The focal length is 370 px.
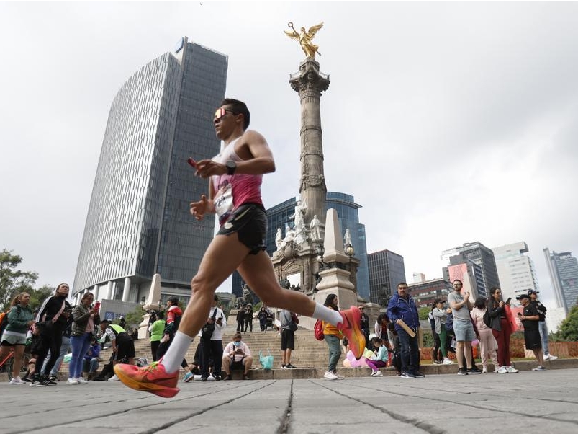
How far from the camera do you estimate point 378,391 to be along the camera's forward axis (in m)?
3.14

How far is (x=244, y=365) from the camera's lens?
7.77 metres

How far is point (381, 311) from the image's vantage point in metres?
27.2

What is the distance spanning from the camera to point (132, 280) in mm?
66627

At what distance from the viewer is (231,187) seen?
2838 millimetres

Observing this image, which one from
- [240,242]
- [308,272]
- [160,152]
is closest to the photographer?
[240,242]

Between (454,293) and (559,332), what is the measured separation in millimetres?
53848

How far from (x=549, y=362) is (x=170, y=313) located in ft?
28.0

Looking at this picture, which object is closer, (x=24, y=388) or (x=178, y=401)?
(x=178, y=401)

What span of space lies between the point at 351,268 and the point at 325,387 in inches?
1026

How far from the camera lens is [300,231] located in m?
31.6

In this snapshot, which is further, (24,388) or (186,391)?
(24,388)

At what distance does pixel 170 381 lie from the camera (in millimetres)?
2510

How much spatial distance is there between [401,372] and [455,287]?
2026mm

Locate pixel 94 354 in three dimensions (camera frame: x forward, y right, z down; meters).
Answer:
(10.66, -5.47, 3.86)

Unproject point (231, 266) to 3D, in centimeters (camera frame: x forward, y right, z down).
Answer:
(260, -40, 34)

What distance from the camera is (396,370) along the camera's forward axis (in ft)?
24.9

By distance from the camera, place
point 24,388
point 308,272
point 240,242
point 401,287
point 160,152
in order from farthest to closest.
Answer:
point 160,152, point 308,272, point 401,287, point 24,388, point 240,242

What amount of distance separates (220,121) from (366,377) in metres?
6.12

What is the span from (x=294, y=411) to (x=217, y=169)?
5.03 ft

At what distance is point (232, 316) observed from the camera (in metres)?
25.3

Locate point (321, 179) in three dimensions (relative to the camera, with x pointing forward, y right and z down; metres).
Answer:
(33.78, 2.94, -3.42)

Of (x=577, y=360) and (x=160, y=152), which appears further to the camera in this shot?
(x=160, y=152)
